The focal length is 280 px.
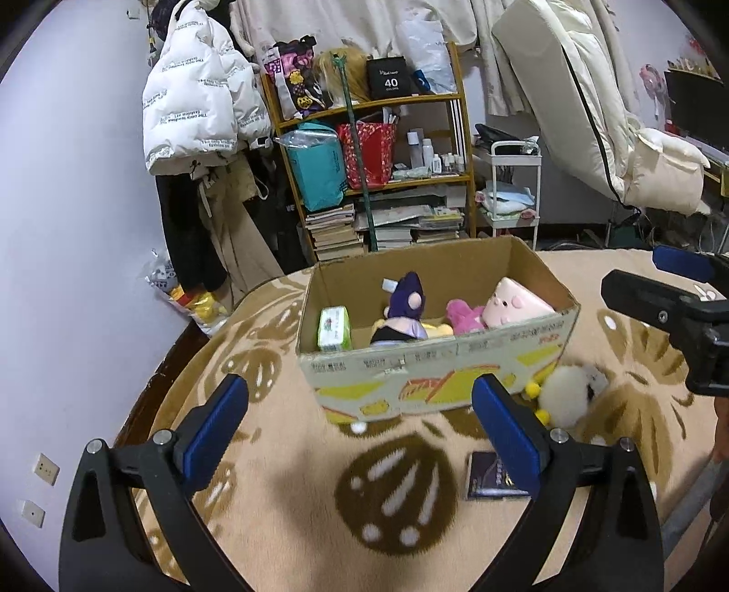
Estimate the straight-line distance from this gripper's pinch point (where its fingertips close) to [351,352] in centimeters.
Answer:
6.9

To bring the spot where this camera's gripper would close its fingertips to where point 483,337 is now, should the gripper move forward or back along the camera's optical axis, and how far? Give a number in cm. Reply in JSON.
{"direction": "forward", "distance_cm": 6.4}

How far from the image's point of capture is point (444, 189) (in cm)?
105.0

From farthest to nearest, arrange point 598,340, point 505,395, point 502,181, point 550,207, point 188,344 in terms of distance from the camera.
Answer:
point 550,207 > point 188,344 > point 502,181 > point 598,340 > point 505,395

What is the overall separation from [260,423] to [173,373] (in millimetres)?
991

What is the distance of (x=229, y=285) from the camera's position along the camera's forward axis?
3.409 ft

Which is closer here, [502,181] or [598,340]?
[598,340]

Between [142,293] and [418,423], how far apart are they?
3.678ft

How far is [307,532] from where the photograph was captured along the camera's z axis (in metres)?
0.182

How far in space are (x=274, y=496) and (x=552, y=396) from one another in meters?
0.285

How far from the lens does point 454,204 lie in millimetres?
1084

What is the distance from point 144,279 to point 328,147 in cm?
83.9

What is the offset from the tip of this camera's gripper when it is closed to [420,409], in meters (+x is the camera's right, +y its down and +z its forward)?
(0.059, 0.074, 0.123)

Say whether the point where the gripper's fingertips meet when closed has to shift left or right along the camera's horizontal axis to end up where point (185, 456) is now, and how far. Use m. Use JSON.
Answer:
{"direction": "left", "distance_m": 0.049}

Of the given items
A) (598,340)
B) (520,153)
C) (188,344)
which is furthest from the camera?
(188,344)

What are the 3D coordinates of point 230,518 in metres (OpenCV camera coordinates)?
(-0.130, 0.222, 0.193)

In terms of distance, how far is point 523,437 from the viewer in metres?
0.066

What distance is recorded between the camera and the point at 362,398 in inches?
9.34

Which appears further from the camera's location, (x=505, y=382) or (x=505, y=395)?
(x=505, y=382)

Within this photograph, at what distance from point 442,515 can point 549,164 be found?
152.0 cm

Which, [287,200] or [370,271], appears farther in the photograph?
[287,200]

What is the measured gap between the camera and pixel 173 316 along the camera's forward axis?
1036mm

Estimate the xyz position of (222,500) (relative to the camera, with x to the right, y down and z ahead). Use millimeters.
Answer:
(-146, 215, 212)

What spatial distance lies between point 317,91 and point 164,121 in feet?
1.906

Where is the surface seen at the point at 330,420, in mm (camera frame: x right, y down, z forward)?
(-30, 123, 262)

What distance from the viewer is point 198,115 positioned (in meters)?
0.550

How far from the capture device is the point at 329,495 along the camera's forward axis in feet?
0.692
